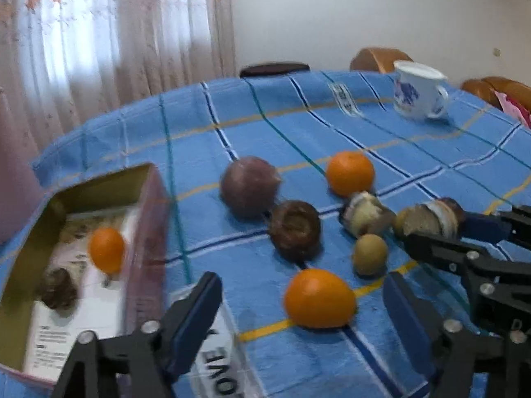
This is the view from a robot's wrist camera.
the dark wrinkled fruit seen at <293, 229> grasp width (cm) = 3.7
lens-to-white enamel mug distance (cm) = 37.6
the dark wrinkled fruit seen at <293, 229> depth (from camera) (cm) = 17.1
